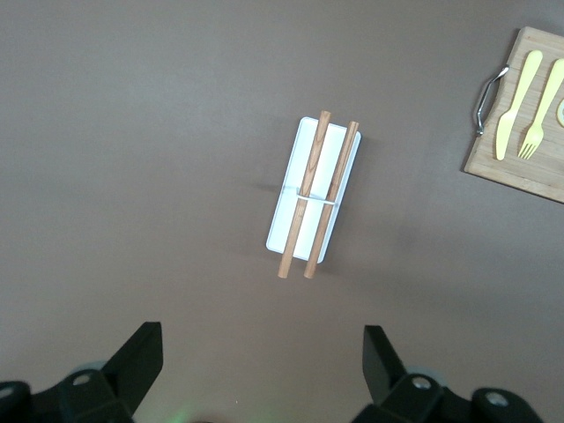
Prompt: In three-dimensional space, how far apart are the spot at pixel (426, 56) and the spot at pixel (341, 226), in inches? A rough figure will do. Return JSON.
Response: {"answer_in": 12}

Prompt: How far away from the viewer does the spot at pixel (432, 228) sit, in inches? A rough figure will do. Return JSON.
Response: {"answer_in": 24}

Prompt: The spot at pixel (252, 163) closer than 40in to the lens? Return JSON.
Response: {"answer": true}

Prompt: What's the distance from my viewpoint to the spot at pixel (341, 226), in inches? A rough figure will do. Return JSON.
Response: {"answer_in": 24}

